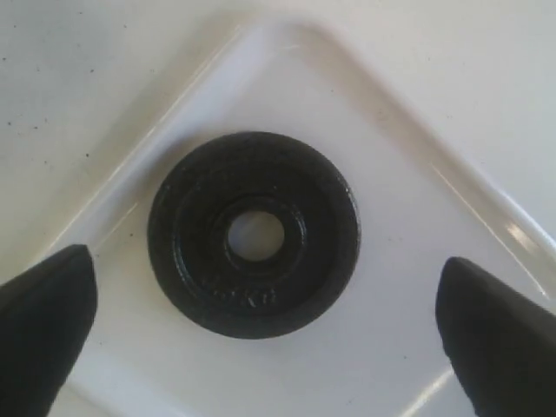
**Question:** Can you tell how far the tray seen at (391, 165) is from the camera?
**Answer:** 18.6 cm

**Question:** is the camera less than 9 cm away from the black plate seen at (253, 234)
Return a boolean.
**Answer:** False

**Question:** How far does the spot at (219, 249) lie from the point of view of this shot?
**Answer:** 17.1 cm

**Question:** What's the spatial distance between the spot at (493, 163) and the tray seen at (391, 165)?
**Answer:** 4.5 cm

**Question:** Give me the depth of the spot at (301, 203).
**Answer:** 16.8 cm

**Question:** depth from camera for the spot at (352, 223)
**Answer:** 17.2 cm

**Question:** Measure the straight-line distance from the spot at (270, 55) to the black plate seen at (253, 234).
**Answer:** 7.3 cm

